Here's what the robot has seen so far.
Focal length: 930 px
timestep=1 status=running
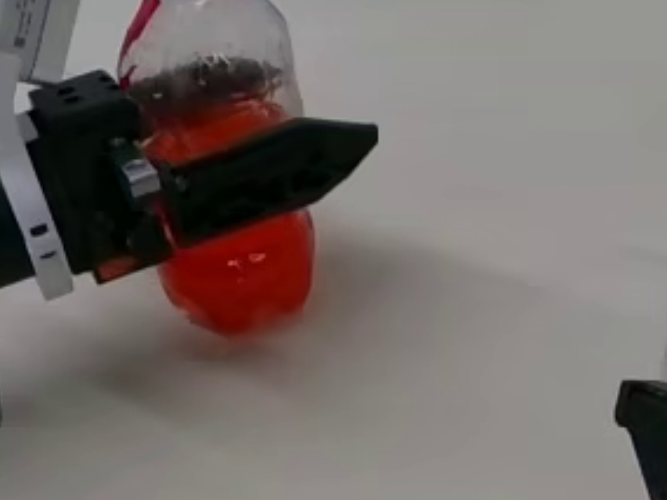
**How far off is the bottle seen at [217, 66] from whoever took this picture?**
295 mm or so.

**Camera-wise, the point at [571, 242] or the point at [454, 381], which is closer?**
The point at [454, 381] is closer.

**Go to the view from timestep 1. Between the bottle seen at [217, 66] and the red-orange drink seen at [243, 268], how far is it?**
I'd say 73 mm.

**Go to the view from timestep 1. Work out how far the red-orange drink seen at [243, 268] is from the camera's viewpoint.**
Depth: 328 mm.

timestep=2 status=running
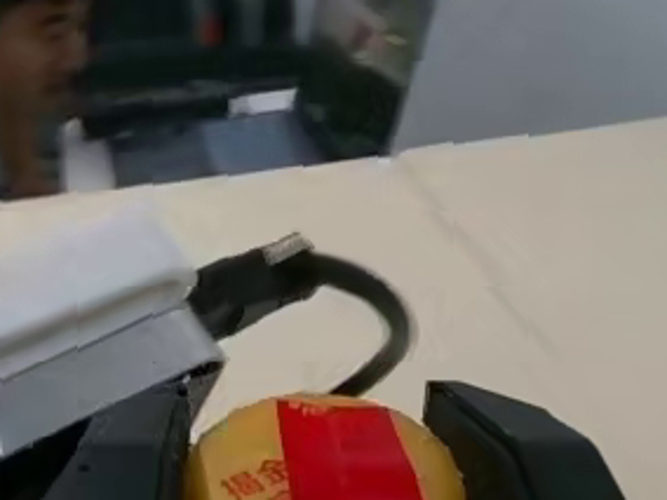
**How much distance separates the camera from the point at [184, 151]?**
Roughly 1028 mm from the viewpoint.

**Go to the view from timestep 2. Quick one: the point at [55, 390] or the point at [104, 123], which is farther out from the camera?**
the point at [104, 123]

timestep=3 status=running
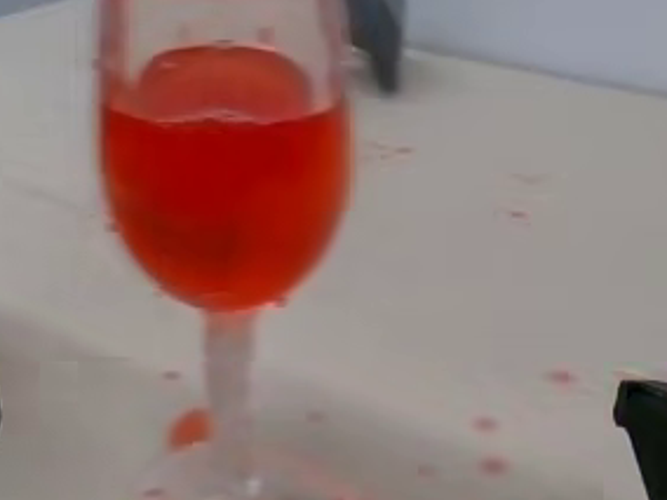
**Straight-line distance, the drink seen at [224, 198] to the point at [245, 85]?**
Around 27 mm.

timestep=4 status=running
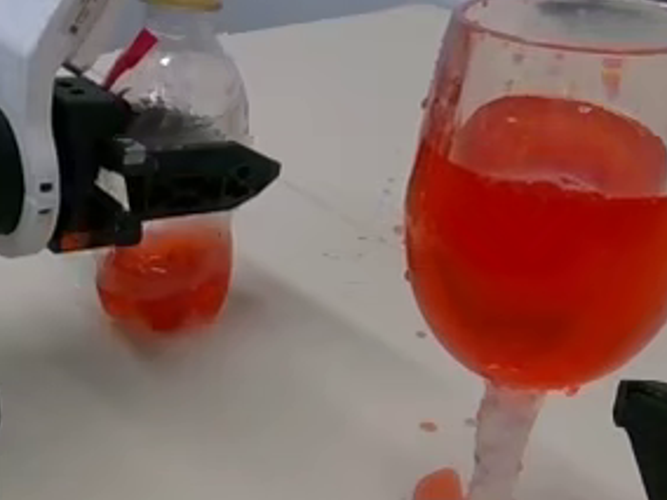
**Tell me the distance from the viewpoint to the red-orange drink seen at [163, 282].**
Close to 381 mm.

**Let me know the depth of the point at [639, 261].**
Somewhere near 205 mm.

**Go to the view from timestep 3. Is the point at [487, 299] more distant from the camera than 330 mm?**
Yep.

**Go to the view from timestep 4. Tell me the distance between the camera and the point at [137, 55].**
Looks like 362 mm.

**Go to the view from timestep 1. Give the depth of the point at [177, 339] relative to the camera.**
Maybe 353 mm.

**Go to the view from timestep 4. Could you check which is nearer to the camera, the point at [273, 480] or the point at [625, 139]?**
Looks like the point at [625, 139].

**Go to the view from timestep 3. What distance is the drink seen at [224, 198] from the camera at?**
The depth is 220 mm.

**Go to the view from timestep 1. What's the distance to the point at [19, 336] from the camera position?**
Looks like 364 mm.

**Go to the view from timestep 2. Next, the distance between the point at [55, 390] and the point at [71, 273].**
16 mm

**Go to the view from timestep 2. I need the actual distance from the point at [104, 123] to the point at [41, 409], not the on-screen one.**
I get 1014 mm.

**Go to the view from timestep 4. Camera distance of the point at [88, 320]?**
Approximately 400 mm.

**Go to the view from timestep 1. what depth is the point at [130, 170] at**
That's 273 mm.

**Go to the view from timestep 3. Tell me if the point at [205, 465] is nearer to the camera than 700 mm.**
Yep.

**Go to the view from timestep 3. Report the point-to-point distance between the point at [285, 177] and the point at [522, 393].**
~188 mm

